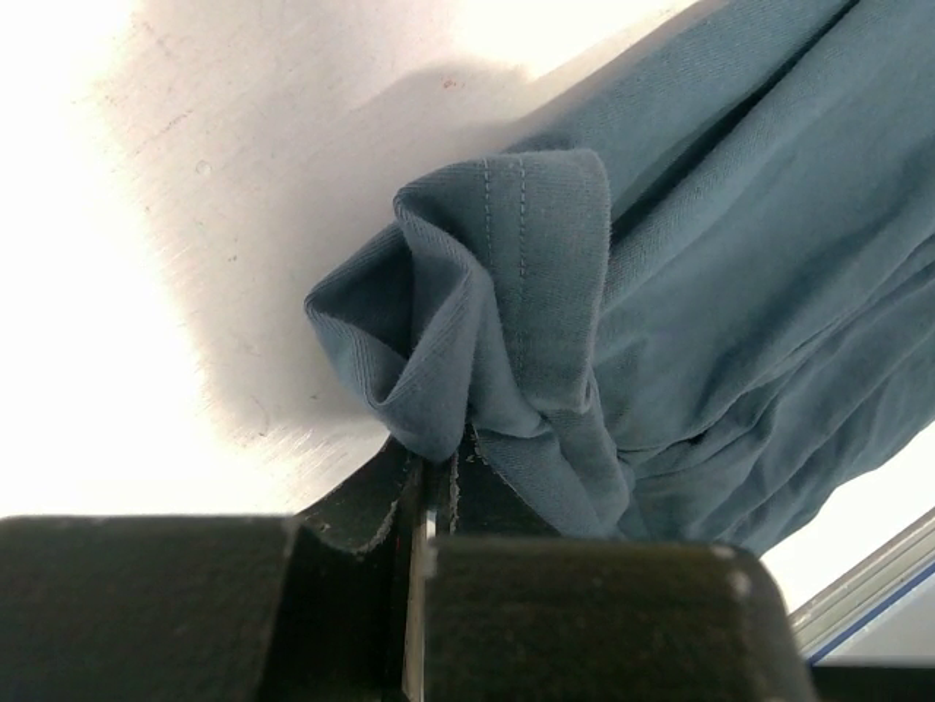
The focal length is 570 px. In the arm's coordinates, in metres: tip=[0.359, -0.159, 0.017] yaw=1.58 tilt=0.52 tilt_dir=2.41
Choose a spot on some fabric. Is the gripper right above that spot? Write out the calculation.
Fabric: pixel (666, 300)
Going straight down, the gripper lands at: (433, 406)
Gap right in the picture ≈ 0.066 m
Gap up in the picture ≈ 0.023 m
Picture right, in the arm's axes = (cos(yaw), sin(yaw)) = (cos(1.58), sin(1.58)) = (-0.009, 1.000)
Picture up, in the arm's axes = (-sin(yaw), cos(yaw)) = (-1.000, -0.009)
Move = gap right × picture right + gap up × picture up = 0.066 × (-0.009, 1.000) + 0.023 × (-1.000, -0.009) = (-0.024, 0.066) m
New position = tip + move = (0.359, -0.159) + (-0.024, 0.066) = (0.335, -0.093) m
Length of the move = √((-0.024)² + 0.066²) = 0.070 m
Lined up (within 0.02 m)? 0.070 ≥ 0.02, so no
